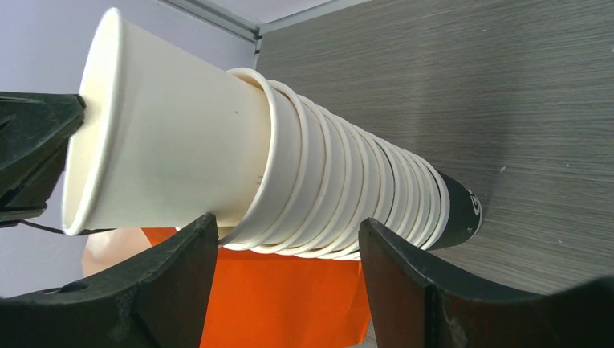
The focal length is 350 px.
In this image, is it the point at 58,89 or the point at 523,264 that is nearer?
the point at 523,264

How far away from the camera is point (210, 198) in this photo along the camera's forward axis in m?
0.140

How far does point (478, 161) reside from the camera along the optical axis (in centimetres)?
34.4

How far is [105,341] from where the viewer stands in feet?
0.195

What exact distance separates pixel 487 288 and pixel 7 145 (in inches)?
8.14

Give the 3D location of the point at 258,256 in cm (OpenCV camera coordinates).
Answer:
(-3.9, 6.6, 27.6)

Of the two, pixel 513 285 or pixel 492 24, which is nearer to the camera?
pixel 513 285

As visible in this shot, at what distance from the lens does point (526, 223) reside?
1.004 feet

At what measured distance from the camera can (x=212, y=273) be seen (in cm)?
13.8

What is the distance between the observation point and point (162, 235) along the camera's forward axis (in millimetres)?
249

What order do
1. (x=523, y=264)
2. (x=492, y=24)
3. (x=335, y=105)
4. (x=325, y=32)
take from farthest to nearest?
1. (x=325, y=32)
2. (x=335, y=105)
3. (x=492, y=24)
4. (x=523, y=264)

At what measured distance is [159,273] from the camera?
8.4cm

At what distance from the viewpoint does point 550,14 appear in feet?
1.046

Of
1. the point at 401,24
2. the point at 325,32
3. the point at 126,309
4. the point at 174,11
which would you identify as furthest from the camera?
the point at 174,11

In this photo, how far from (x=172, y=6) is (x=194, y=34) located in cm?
5.9

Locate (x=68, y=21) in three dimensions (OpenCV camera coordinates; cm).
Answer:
(-36.9, -23.6, 52.5)

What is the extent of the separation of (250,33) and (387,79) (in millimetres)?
394

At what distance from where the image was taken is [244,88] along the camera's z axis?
0.153 m

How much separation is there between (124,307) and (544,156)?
0.341 m

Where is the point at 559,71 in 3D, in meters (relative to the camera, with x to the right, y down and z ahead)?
(0.218, -0.089, 0.306)

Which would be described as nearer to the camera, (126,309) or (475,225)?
(126,309)

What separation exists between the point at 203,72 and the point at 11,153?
0.355 ft

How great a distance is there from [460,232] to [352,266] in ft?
0.359
